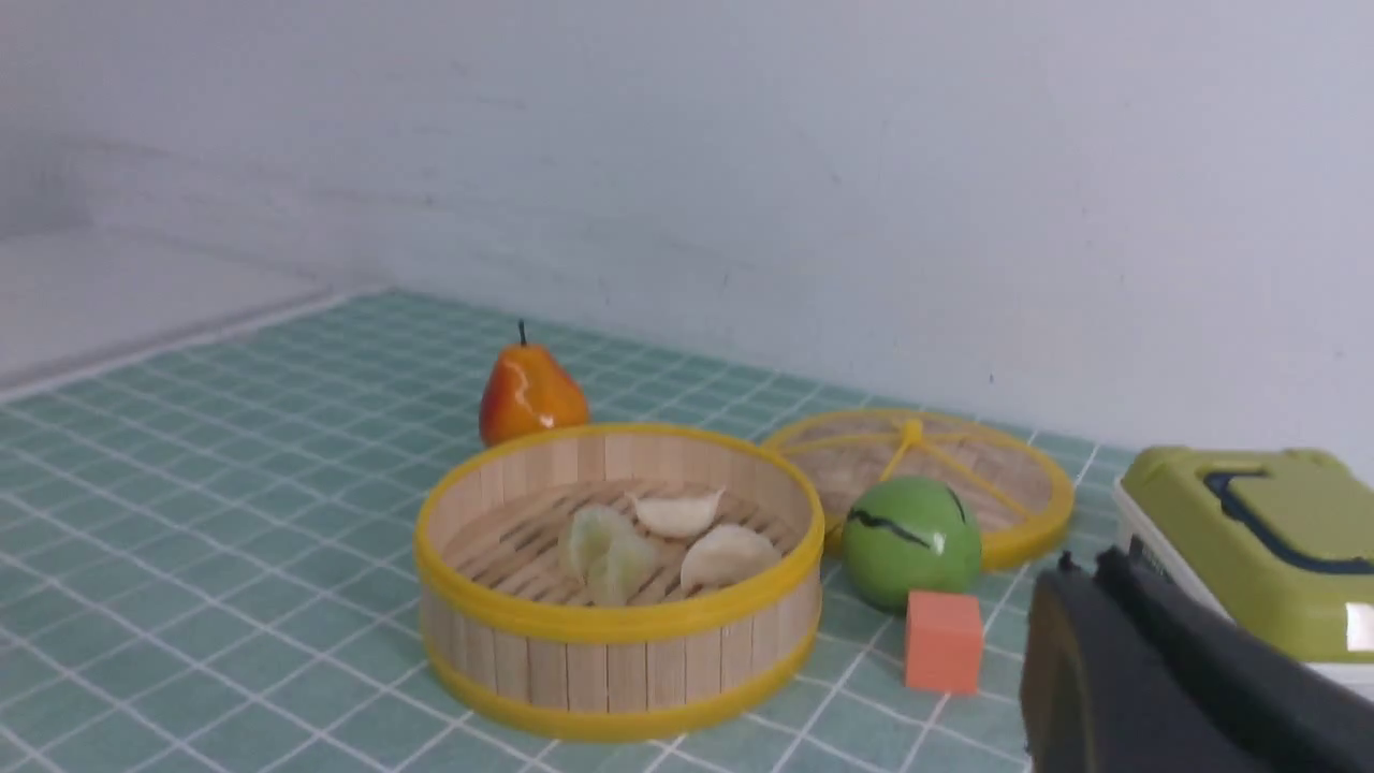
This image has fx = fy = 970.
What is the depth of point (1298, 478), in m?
0.52
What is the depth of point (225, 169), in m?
1.24
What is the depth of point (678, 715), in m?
0.47
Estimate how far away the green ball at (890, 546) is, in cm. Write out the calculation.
Real size ≈ 7.9 cm
Opposite edges: (842, 562), (975, 520)
Size in pixels = √((975 - 842)² + (562 - 520)²) = 139 px
Depth = focal length · real size / size in pixels = 970 · 7.9 / 139 = 55.1 cm
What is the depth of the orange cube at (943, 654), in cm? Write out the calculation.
Real size ≈ 5.0 cm
Opposite edges: (942, 692), (946, 594)
Size in pixels = √((946 - 942)² + (692 - 594)²) = 98 px
Depth = focal length · real size / size in pixels = 970 · 5.0 / 98 = 49.5 cm
